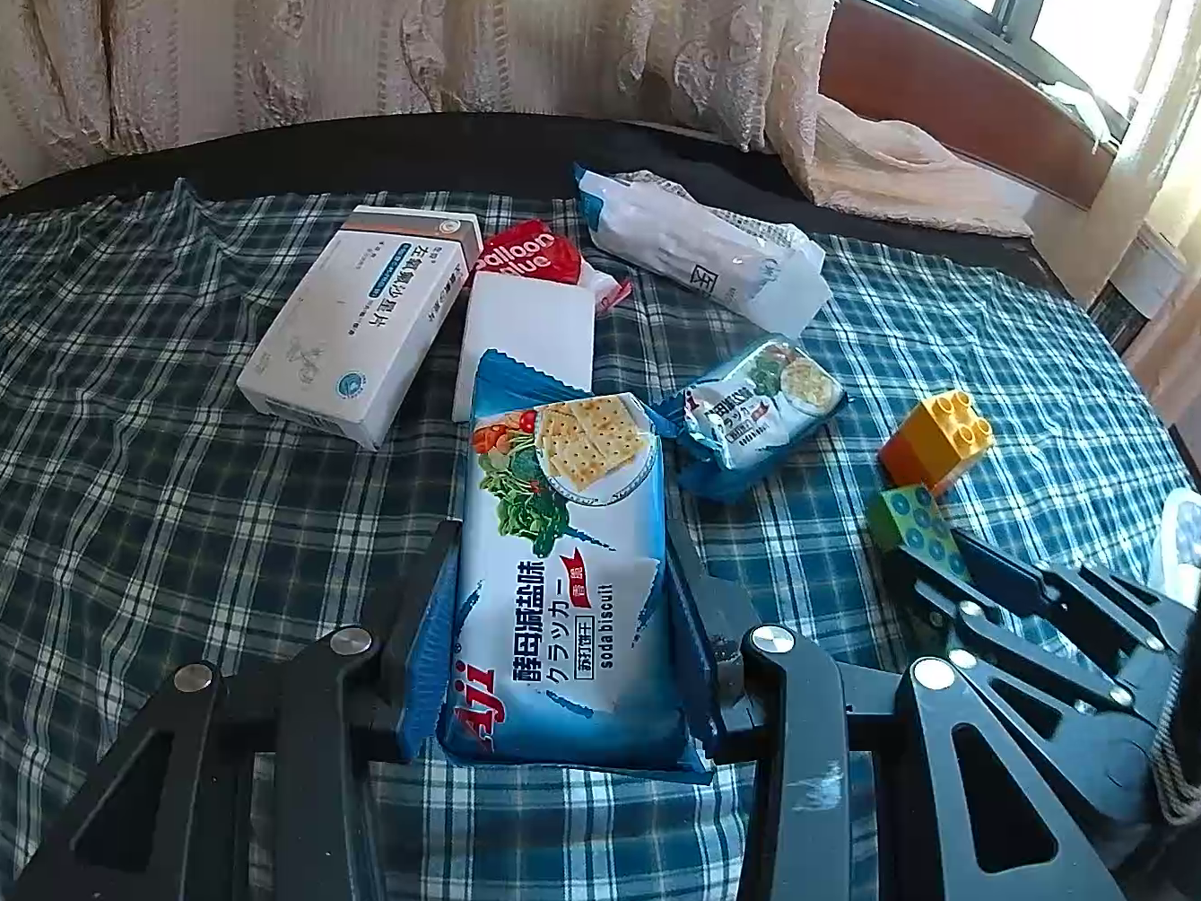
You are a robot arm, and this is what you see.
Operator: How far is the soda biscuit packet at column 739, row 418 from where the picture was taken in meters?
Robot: 0.197 m.
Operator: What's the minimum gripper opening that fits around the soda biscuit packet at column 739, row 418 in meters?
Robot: 0.045 m.
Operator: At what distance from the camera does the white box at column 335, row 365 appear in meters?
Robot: 0.185 m.
